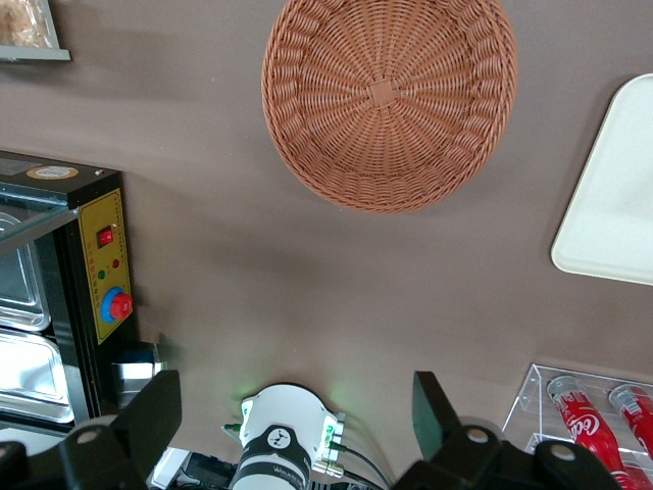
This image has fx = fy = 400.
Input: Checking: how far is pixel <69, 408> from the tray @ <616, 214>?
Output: Approximately 92.1 cm.
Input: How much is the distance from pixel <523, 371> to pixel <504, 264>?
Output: About 21.1 cm apart.
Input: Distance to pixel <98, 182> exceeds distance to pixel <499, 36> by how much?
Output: It's 12.5 cm deeper.
